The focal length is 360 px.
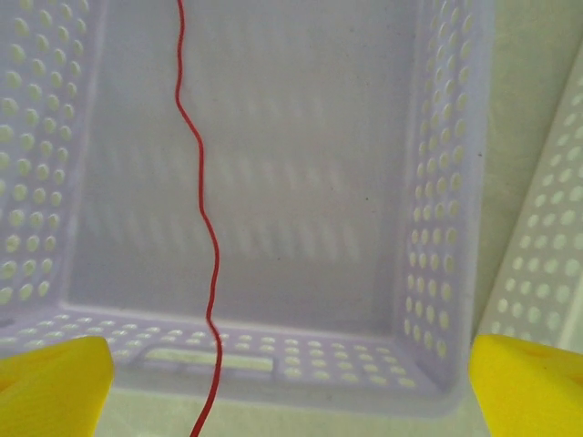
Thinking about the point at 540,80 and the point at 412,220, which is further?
the point at 540,80

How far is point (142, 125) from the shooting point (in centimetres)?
25.5

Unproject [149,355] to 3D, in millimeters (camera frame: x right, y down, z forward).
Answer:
(-71, 71, 186)

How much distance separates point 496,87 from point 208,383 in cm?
27.7

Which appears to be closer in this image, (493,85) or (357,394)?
(357,394)

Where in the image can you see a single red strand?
(209, 228)

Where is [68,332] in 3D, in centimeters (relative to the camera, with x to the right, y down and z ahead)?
(-12.6, 6.5, 20.4)

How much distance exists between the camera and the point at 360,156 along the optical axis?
255 mm

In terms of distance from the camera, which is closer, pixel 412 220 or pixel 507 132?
pixel 412 220

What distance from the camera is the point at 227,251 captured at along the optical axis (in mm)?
251

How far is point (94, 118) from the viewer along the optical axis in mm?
253

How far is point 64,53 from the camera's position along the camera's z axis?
22.2 cm

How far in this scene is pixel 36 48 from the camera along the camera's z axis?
20.1 centimetres

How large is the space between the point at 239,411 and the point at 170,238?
0.131 meters

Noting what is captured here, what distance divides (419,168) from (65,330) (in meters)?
0.241

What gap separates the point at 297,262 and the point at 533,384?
0.607ft

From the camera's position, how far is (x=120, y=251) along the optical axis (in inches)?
9.84

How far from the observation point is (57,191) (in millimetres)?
231
